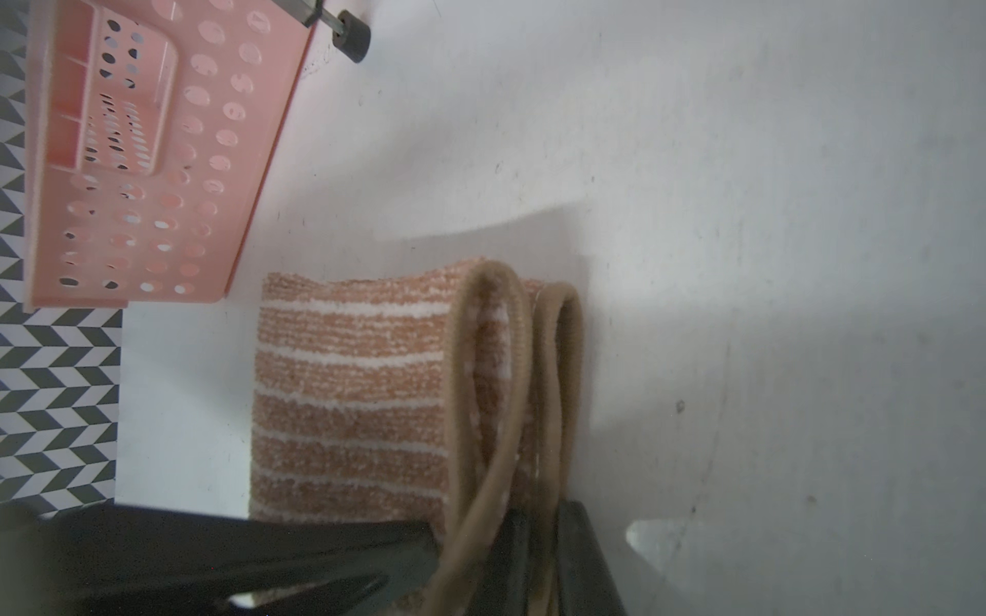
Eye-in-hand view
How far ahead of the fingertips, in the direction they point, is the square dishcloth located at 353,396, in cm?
1.6 centimeters more.
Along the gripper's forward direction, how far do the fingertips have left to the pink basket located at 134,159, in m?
0.130 meters forward.
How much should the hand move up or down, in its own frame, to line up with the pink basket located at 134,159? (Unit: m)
Move 0.076 meters up.
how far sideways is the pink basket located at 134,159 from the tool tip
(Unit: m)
Best guess: 0.195 meters to the left.
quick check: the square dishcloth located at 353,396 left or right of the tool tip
I'd say left.
